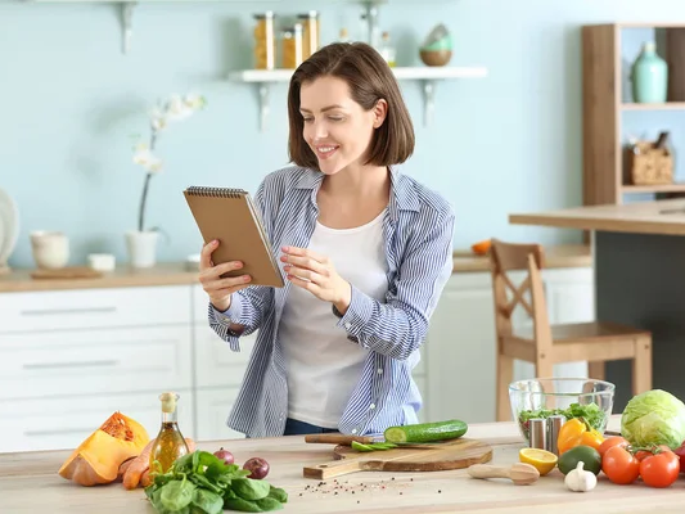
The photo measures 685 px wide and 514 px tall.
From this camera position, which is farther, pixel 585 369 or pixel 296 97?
pixel 585 369

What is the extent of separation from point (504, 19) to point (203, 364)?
199cm

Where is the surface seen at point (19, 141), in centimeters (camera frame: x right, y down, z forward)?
(-124, -44, 502)

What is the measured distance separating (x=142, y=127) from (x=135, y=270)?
612 millimetres

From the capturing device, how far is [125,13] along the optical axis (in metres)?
5.03

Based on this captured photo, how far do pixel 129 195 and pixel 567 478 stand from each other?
3403mm

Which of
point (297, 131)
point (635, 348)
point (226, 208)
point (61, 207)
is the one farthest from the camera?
point (61, 207)

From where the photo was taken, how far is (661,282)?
4.36 meters

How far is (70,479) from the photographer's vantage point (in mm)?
2062

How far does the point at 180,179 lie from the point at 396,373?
2861 mm

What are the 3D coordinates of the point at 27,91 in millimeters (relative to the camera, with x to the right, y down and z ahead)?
(-1212, -635, 5011)

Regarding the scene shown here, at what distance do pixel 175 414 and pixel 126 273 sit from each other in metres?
2.81

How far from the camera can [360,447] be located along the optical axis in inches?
85.6

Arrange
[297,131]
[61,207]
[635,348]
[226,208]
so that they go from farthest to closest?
[61,207] > [635,348] > [297,131] > [226,208]

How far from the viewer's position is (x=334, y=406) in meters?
2.47

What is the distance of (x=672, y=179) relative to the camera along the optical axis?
558cm

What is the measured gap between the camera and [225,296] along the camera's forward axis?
2.35m

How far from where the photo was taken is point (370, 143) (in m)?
2.54

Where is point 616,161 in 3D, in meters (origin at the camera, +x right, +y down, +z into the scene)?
(1.13, -0.39, 5.37)

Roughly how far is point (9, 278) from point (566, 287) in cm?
210

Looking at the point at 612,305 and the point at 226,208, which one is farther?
the point at 612,305

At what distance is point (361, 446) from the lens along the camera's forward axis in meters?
2.17
